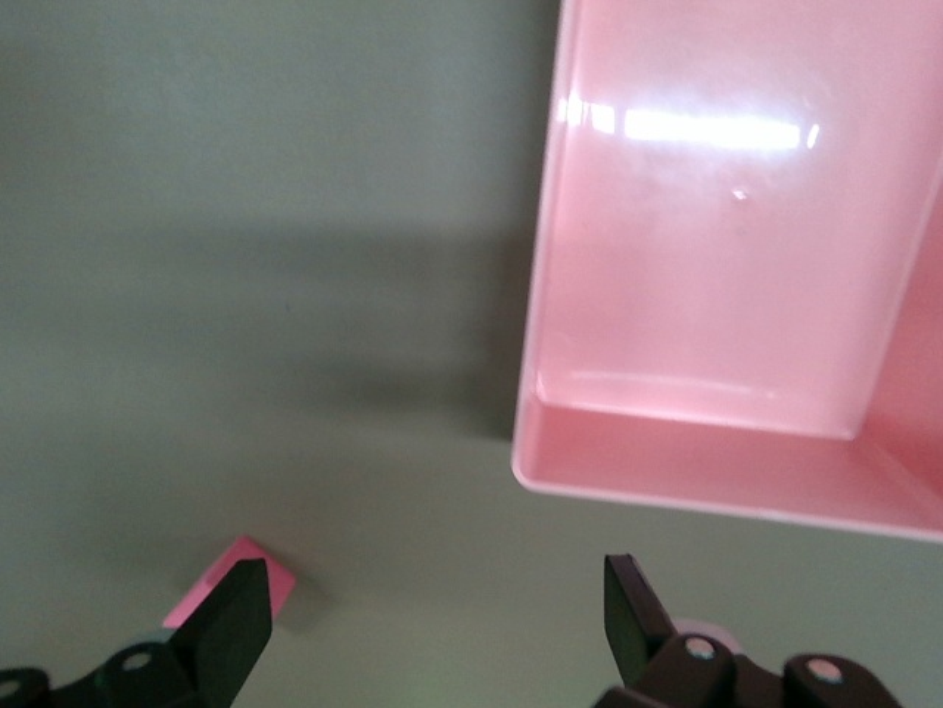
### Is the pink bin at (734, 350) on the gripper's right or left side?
right

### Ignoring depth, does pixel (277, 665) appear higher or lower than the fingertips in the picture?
Lower.

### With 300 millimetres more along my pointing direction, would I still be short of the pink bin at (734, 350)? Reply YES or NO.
NO.

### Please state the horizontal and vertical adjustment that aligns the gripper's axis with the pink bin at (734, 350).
Right 182 millimetres, up 39 millimetres.

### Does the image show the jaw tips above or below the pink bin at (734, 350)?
Below.

